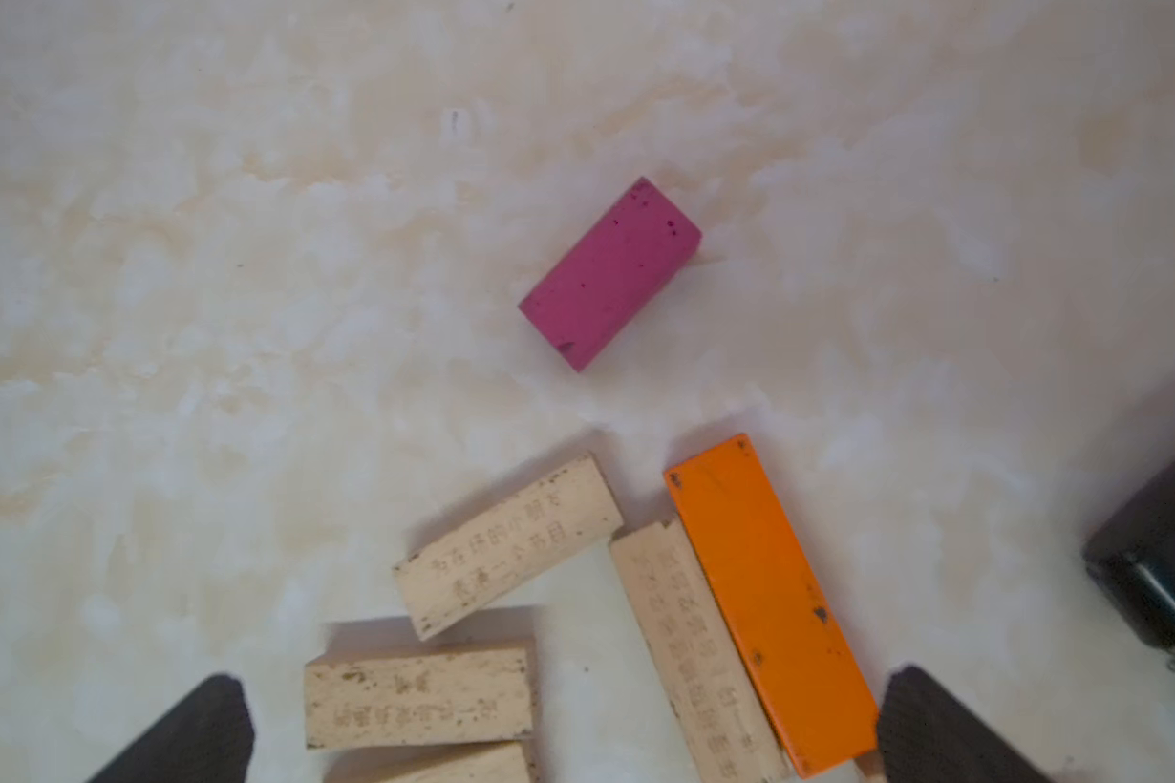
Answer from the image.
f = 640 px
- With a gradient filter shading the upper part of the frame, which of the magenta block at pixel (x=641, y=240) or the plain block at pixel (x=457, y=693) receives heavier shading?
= the magenta block
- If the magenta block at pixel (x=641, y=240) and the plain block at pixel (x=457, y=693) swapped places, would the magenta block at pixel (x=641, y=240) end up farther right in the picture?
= no
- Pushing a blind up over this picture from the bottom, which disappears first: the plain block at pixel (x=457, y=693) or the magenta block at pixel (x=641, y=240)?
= the plain block
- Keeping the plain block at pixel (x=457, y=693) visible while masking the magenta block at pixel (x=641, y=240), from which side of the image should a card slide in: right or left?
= right
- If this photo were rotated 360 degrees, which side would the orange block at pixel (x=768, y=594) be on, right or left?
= right
